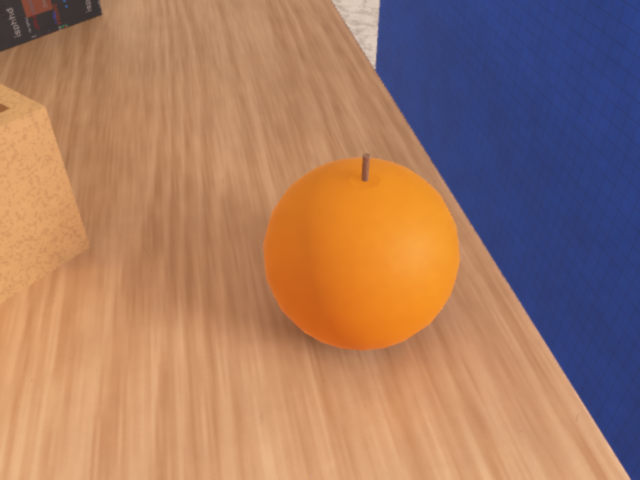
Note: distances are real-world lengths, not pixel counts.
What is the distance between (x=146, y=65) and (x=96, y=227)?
183mm

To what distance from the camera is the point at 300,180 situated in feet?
0.764

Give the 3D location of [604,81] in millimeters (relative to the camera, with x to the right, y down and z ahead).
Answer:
(260, -145, 567)

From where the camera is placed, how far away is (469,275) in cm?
28.3

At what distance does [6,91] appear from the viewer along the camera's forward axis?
0.258 metres

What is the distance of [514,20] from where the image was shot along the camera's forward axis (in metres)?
0.709

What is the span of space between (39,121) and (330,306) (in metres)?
0.141

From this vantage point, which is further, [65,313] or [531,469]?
[65,313]

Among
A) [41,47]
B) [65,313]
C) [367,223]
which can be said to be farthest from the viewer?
[41,47]

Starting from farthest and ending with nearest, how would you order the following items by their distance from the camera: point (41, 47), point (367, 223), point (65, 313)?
point (41, 47) → point (65, 313) → point (367, 223)

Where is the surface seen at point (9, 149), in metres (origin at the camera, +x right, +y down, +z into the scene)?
(-0.122, -0.035, 0.243)

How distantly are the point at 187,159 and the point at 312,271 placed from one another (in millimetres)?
171

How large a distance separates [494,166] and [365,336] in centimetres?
64.1

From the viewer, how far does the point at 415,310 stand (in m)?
0.216

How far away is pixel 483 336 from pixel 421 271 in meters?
0.063

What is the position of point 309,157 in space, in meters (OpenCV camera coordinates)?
(-0.006, -0.047, 0.356)

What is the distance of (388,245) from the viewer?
20.6cm

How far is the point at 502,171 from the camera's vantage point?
2.588 feet

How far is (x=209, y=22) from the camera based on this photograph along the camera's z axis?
1.661ft

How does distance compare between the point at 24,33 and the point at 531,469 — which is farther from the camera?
the point at 24,33

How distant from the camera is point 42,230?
271mm

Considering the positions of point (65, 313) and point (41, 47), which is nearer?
point (65, 313)
